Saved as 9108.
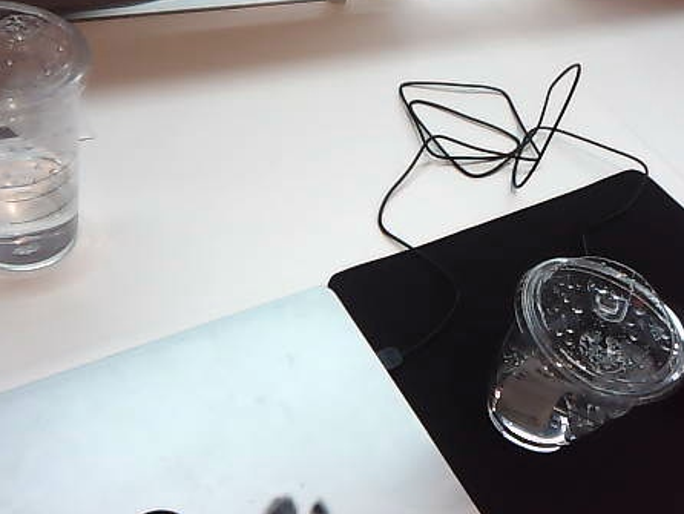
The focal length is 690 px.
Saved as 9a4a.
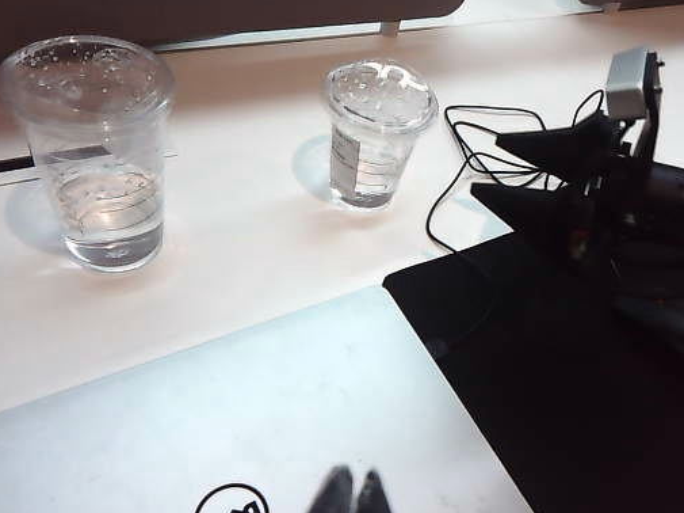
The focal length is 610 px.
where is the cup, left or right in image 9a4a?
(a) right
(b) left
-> b
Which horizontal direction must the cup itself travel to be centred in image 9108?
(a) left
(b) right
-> a
